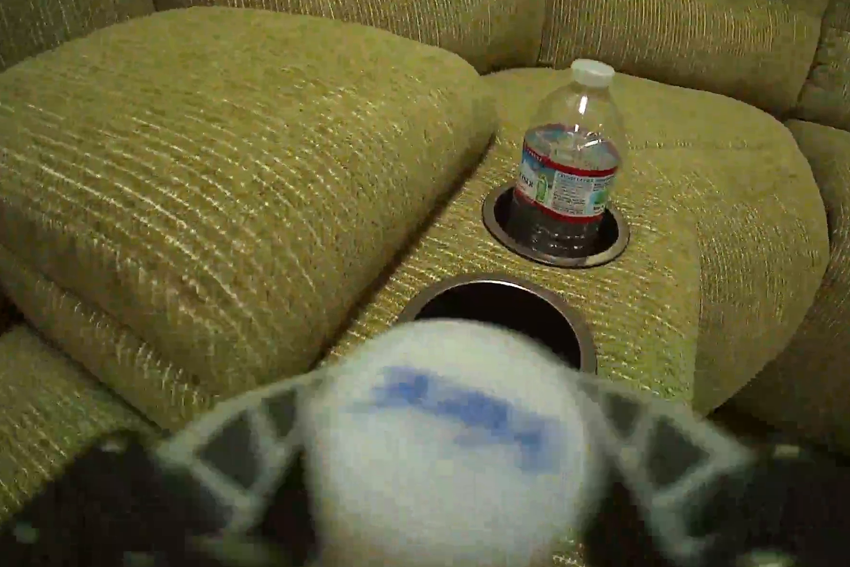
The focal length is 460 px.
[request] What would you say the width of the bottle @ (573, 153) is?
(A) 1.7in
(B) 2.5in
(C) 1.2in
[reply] B
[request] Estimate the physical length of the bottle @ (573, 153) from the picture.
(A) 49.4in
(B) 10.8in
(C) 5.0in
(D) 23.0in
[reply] C
